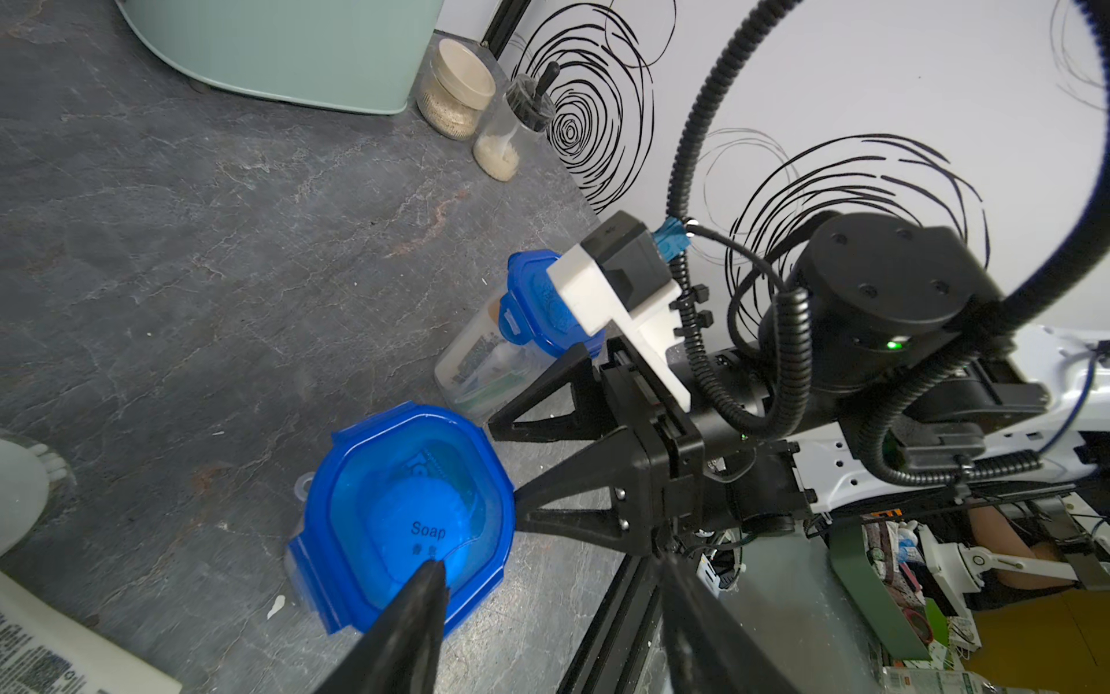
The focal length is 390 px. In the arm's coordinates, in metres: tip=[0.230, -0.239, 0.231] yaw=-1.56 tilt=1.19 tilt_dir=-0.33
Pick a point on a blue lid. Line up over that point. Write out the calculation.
Blue lid: at (410, 495)
Where the gripper would land: (323, 610)
Error right in the picture ≈ -0.011 m (as if seen from straight overhead; perspective puts the point's pixel right of the landing spot)
Error up in the picture ≈ 0.032 m
Picture right, in the arm's axes = (cos(yaw), sin(yaw)) = (cos(-1.56), sin(-1.56)) = (0.011, -1.000)
Picture up, in the arm's axes = (-sin(yaw), cos(yaw)) = (1.000, 0.011)
Move = error right × picture right + error up × picture up = -0.011 × (0.011, -1.000) + 0.032 × (1.000, 0.011) = (0.032, 0.011) m
Goal = tip + move = (0.230, -0.239) + (0.032, 0.011) = (0.262, -0.228) m
Distance to move = √(0.032² + 0.011²) = 0.034 m
Already lined up (within 0.02 m)? 0.034 ≥ 0.02, so no
